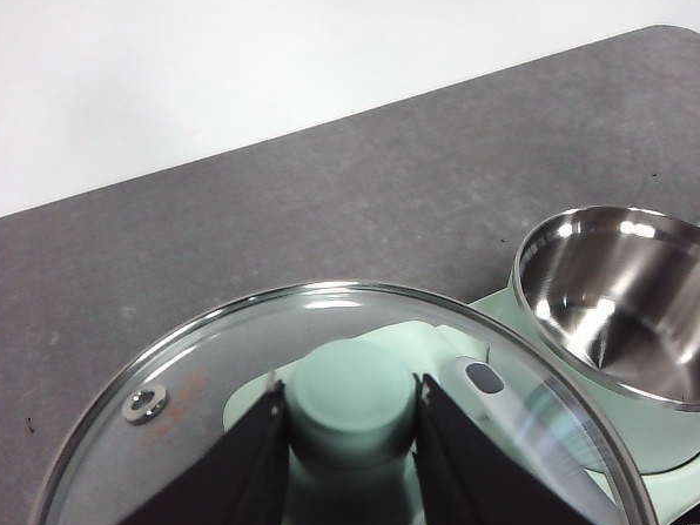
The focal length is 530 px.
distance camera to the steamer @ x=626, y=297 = 39.2cm
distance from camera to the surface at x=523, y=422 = 16.8cm
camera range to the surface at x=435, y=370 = 18.3cm
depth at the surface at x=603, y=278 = 39.0cm
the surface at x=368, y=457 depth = 10.6cm
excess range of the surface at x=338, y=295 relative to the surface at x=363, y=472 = 8.6cm
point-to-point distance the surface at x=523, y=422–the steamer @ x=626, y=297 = 27.0cm
